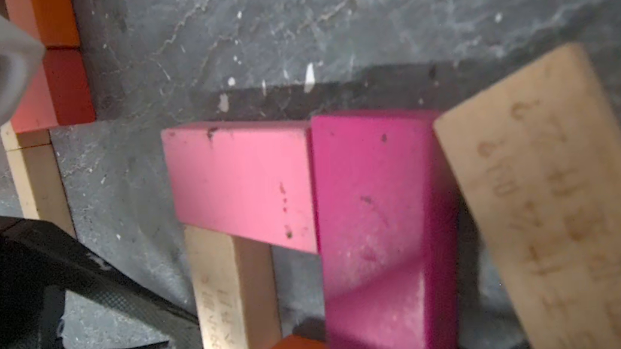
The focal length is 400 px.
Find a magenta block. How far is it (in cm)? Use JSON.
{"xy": [385, 184], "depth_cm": 8.1}
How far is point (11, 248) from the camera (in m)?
0.140
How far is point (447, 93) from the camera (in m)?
0.085
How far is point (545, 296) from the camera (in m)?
0.068
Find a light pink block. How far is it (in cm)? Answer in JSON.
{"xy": [238, 164], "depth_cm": 10.6}
